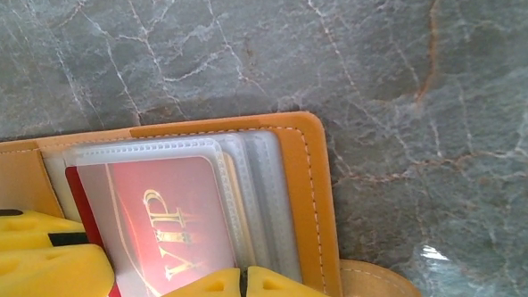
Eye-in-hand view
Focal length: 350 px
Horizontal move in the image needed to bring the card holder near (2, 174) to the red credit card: right.
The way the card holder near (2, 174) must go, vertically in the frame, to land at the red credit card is down.
